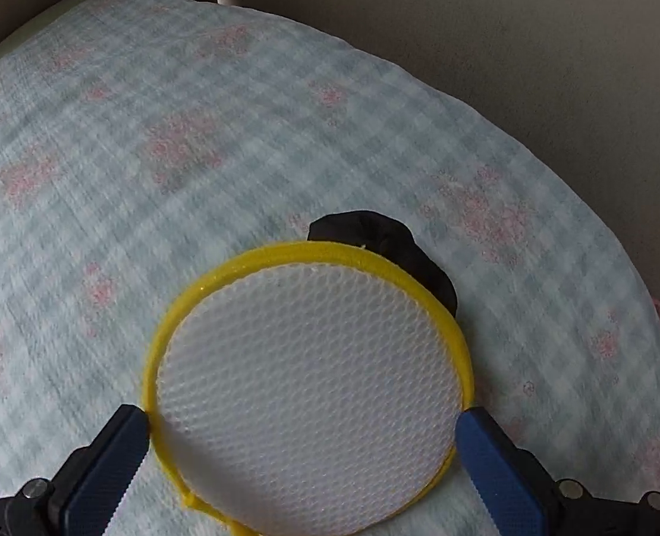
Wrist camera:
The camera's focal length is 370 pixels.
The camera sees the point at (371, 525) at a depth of 12.1 cm.
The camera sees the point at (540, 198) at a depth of 17.3 cm.
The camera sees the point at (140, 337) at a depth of 14.4 cm.
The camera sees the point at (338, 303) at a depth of 9.8 cm.
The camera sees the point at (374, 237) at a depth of 13.0 cm.
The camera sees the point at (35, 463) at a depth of 11.5 cm.
